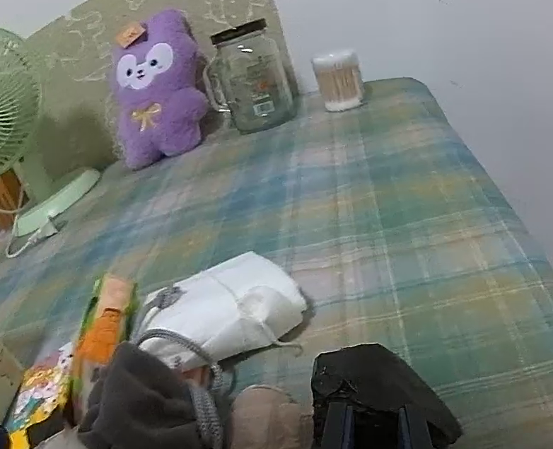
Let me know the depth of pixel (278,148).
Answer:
0.467 m
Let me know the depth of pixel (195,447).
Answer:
0.141 m
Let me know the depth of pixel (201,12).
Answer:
0.596 m
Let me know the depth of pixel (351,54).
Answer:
0.503 m
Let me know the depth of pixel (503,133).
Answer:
0.633 m
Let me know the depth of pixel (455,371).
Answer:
0.162 m
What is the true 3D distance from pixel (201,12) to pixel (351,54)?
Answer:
0.251 m
